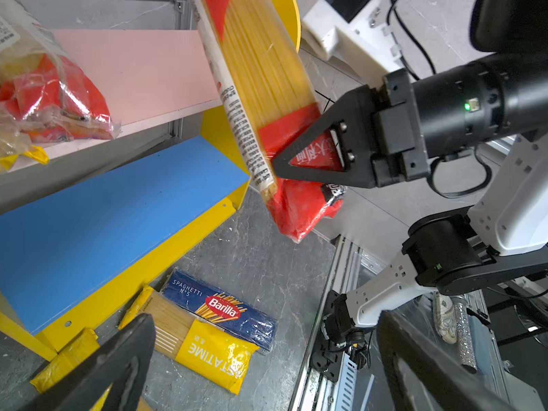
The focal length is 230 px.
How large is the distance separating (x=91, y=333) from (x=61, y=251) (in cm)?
16.0

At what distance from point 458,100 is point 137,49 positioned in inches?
15.20

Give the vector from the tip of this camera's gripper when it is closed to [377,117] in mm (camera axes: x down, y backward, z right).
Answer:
(-101, -53, 71)

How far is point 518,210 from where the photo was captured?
0.263m

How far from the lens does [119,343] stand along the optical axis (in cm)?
7.5

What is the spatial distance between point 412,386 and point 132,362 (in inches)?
3.86

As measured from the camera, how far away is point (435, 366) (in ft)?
0.223

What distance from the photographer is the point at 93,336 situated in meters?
0.420

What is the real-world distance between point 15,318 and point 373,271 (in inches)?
33.17

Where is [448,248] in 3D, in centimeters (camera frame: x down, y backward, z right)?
(5.4, -32.8, 24.1)

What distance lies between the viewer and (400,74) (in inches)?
5.45

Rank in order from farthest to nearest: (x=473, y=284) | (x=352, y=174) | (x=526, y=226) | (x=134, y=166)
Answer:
(x=134, y=166) > (x=473, y=284) > (x=526, y=226) > (x=352, y=174)

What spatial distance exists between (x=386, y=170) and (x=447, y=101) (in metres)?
0.058

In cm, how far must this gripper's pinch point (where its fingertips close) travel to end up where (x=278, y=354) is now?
51.9

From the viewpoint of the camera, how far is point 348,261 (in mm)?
786

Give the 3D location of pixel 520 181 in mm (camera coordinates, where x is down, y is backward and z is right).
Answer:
(-24, -245, 256)

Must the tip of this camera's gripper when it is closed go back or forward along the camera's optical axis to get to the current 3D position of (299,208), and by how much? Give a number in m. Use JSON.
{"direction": "forward", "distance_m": 0.091}

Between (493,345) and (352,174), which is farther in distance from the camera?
(493,345)

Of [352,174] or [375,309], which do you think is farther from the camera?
[375,309]

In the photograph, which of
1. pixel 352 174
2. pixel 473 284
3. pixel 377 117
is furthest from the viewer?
pixel 473 284

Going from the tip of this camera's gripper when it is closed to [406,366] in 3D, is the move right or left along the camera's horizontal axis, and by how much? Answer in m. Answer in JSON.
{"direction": "right", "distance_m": 0.050}

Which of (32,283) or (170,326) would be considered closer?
(32,283)

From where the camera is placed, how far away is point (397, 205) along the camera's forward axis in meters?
0.695

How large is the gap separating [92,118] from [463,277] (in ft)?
1.434

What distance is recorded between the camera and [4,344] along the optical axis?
38.5 cm

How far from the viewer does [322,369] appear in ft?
1.787

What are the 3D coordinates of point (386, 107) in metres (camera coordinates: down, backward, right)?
(-0.062, -0.154, 0.076)
